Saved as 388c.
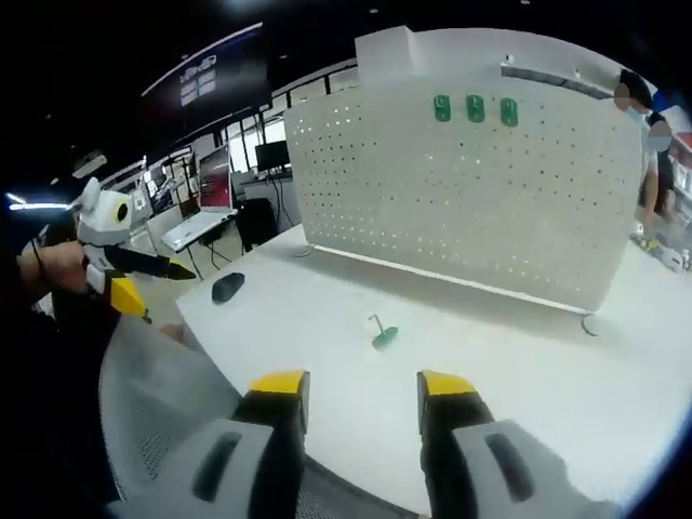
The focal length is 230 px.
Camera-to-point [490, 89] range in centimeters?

21.2 cm

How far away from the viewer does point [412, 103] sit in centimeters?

29.0 cm

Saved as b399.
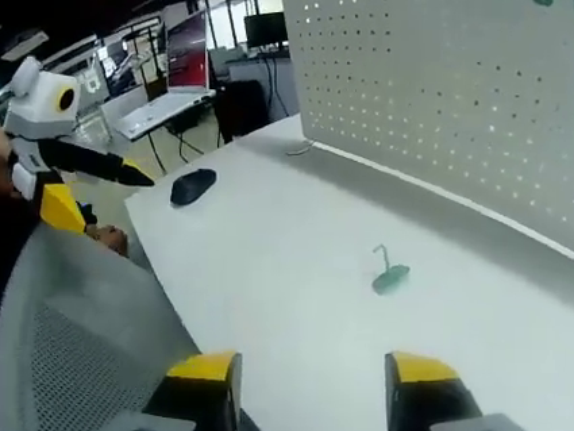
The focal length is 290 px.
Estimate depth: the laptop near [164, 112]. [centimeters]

68.2 cm

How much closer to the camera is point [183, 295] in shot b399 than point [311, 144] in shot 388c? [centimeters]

11.6 cm

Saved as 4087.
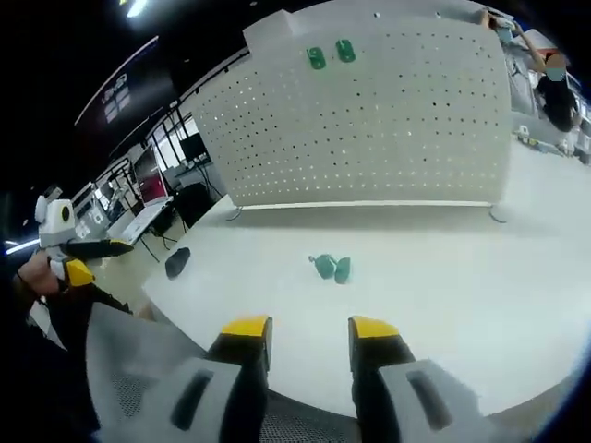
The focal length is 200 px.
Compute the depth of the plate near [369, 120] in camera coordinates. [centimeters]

29.0 cm

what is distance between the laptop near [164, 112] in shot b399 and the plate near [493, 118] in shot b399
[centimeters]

73.0 cm

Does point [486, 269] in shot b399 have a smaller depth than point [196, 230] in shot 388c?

yes

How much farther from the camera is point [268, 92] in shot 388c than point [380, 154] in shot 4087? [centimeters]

16.6 cm

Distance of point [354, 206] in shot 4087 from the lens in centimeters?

42.0 cm

